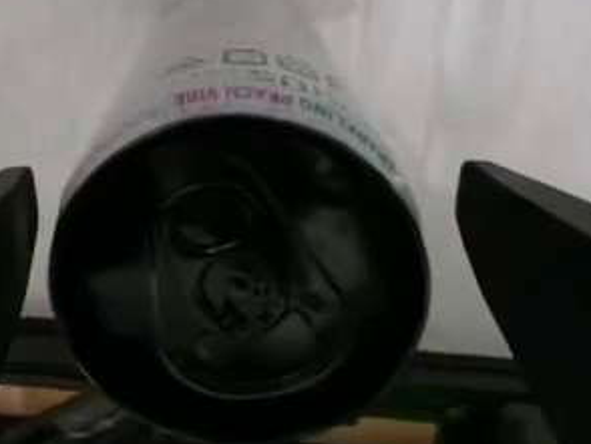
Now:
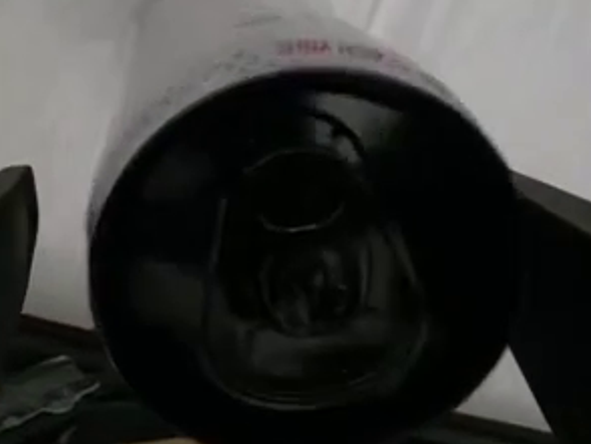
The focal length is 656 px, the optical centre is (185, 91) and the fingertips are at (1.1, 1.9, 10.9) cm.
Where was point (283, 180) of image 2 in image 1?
[196, 210]
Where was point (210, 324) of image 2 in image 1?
[167, 331]
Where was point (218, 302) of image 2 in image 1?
[171, 312]
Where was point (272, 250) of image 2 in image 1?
[198, 266]
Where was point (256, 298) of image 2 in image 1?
[193, 306]
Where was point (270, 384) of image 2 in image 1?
[226, 376]
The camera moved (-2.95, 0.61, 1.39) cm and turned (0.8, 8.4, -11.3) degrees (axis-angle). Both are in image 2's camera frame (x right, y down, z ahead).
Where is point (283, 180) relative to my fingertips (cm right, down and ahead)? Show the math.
In image 1: (196, 210)
Lens distortion: small
Corrected for the turn = (196, 210) rotated by (-0.8, -8.4, 11.3) degrees = (75, 211)
Parallax in x = 75 − 283 = -208 px
Pixels from centre = 75 − 185 = -110 px
Depth = (focal length × move right − pixels from centre × move ahead) / parallax = (656 × (-2.95) − (-110) × 1.39) / (-208) = (-1935.2 − (-152.9)) / (-208) = -1782.3 / (-208) = 8.6 cm
Right of the camera = (x − centre x) × depth / focal length = (283 − 185) × 8.6 / 656 = 1.3 cm
Down from the camera = (y − centre y) × depth / focal length = (180 − 91) × 8.6 / 656 = 1.2 cm
Offset = (right, down, depth) − fingertips = (1.3, 1.2, 8.6) − (1.1, 1.9, 10.9) = (0.2, -0.7, -2.3) cm
Between the fingers? maybe
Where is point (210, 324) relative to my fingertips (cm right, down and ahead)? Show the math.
In image 1: (167, 331)
Lens distortion: small
Corrected for the turn = (167, 331) rotated by (-0.8, -8.4, 11.3) degrees = (21, 328)
Parallax in x = 21 − 210 = -189 px
Pixels from centre = 21 − 185 = -164 px
Depth = (focal length × move right − pixels from centre × move ahead) / parallax = (656 × (-2.95) − (-164) × 1.39) / (-189) = (-1935.2 − (-227.96)) / (-189) = -1707.24 / (-189) = 9.0 cm
Right of the camera = (x − centre x) × depth / focal length = (210 − 185) × 9.0 / 656 = 0.3 cm
Down from the camera = (y − centre y) × depth / focal length = (324 − 91) × 9.0 / 656 = 3.2 cm
Offset = (right, down, depth) − fingertips = (0.3, 3.2, 9.0) − (1.1, 1.9, 10.9) = (-0.8, 1.3, -1.9) cm
Between the fingers? yes
